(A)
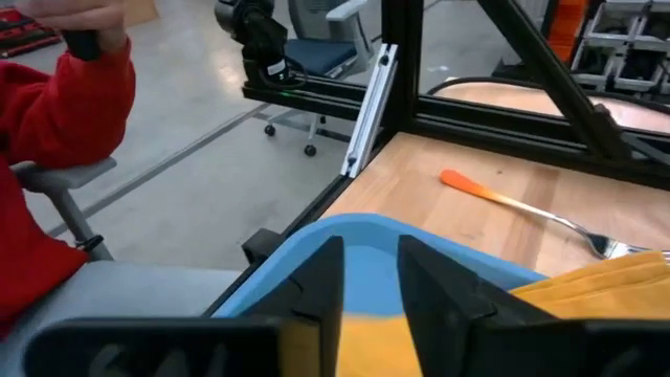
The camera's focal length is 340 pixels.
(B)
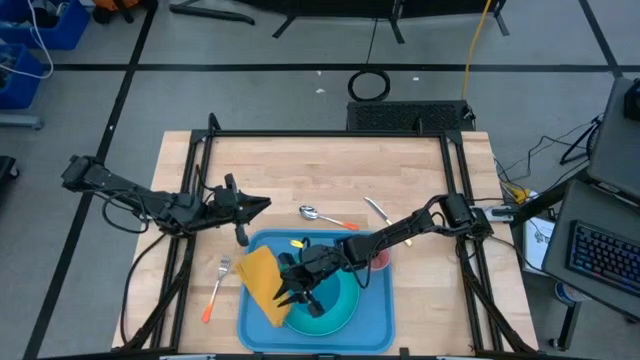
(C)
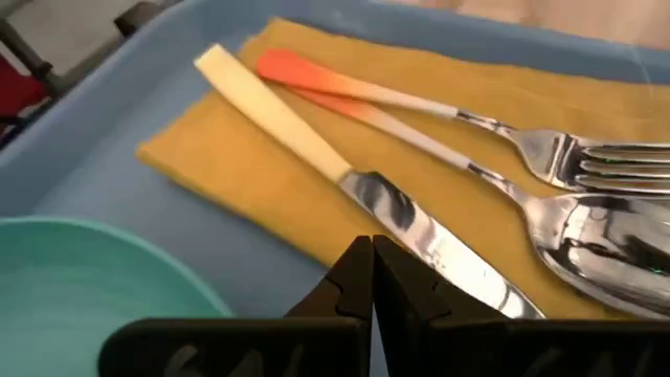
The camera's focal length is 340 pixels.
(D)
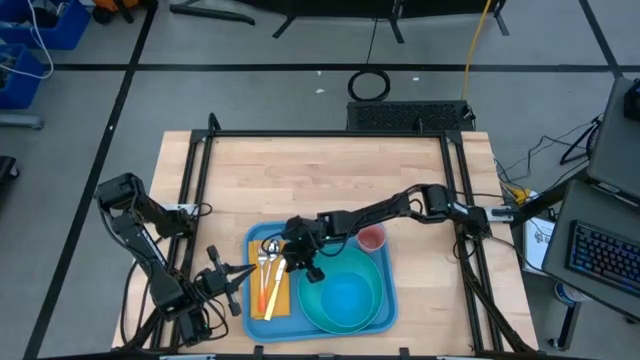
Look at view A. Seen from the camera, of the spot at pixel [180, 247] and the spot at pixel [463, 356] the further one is the spot at pixel [180, 247].
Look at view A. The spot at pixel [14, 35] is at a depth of 313cm.
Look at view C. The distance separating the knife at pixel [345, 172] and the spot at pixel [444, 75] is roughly 7cm.
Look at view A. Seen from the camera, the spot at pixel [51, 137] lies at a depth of 49cm.
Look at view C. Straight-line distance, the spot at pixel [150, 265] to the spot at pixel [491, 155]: 14cm.
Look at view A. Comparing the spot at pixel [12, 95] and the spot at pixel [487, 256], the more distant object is the spot at pixel [12, 95].
